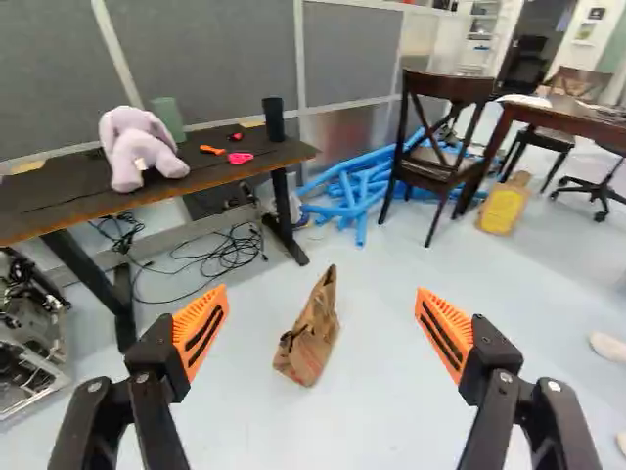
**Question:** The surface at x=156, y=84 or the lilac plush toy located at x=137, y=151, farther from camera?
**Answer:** the surface at x=156, y=84

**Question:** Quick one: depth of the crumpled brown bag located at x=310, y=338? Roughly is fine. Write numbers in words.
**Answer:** seven hundred ninety-six millimetres

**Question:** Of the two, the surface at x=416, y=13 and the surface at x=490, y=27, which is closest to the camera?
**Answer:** the surface at x=416, y=13

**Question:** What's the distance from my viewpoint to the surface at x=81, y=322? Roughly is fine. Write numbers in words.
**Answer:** one thousand seventy-eight millimetres

